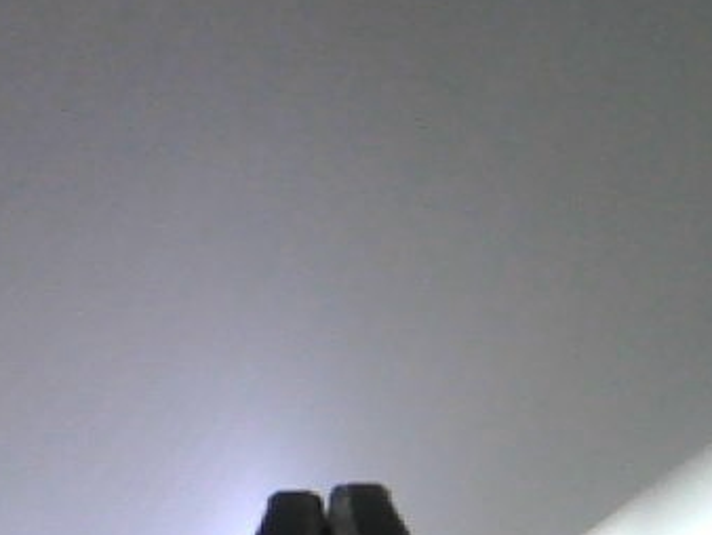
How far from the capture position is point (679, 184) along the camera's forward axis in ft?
0.954

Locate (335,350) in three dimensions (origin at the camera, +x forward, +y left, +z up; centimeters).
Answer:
(30.4, 0.6, -2.5)

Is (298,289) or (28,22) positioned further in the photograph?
(298,289)

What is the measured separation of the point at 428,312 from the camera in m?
0.301

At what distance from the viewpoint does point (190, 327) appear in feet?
0.950

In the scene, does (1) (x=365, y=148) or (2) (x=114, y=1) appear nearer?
(2) (x=114, y=1)

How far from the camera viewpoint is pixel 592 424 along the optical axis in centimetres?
34.6

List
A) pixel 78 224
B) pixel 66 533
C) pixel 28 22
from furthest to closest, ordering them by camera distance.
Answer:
pixel 66 533 > pixel 78 224 > pixel 28 22

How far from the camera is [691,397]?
0.350m

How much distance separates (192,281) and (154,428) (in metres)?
0.056

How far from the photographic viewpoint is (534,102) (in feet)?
0.882

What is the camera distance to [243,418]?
1.038ft

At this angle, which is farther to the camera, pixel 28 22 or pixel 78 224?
pixel 78 224

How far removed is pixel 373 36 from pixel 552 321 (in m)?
0.109

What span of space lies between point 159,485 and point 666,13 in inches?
7.99

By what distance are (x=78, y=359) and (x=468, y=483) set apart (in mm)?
142

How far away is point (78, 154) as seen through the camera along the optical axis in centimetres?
25.4

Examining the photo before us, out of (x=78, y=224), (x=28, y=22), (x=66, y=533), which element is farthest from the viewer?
(x=66, y=533)

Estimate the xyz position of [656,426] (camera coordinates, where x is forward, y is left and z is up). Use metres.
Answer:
(0.356, -0.102, -0.054)

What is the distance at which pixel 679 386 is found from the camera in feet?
1.132

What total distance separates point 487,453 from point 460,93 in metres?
0.135

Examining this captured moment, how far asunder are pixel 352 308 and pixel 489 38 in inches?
3.34

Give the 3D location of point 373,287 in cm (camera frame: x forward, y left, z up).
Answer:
(29.2, -0.5, -0.6)
